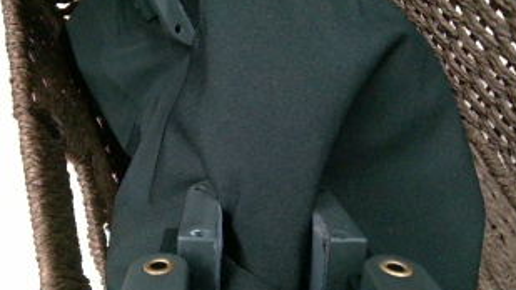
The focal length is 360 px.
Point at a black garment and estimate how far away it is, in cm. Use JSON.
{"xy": [303, 102], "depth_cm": 9.0}
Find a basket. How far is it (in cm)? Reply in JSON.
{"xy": [496, 27], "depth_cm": 21.0}
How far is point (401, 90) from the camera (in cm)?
10.3
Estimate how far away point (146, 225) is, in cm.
12.3
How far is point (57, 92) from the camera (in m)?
0.197
